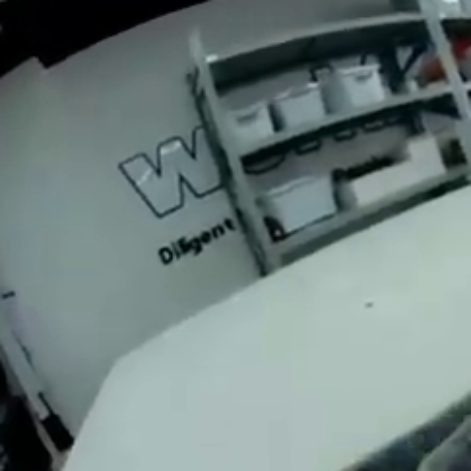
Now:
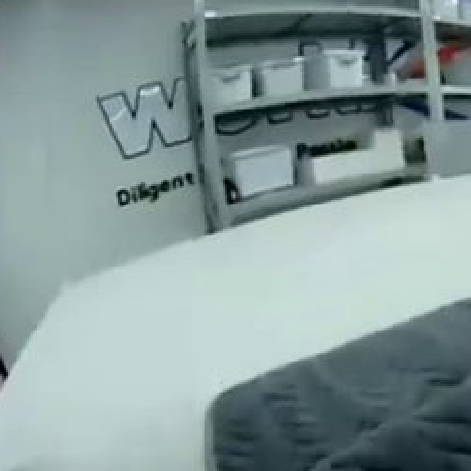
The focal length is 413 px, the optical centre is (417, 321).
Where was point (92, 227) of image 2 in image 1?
[140, 290]
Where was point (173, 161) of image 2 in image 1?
[209, 211]
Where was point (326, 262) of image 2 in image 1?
[391, 296]
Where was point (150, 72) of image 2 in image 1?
[166, 128]
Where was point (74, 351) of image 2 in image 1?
[124, 444]
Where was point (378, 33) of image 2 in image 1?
[387, 44]
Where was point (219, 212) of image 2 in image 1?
[266, 253]
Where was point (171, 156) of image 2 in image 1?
[206, 205]
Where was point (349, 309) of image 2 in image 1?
[434, 357]
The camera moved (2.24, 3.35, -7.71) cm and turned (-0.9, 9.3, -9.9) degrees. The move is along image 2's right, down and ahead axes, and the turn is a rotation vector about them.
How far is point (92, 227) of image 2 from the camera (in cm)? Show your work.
Same point in image 1: (140, 290)
Lens distortion: too large to triangulate
Estimated depth ≈ 189.2 cm
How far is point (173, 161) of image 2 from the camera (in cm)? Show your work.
Same point in image 1: (209, 211)
Lens distortion: too large to triangulate
Estimated depth ≈ 213.5 cm
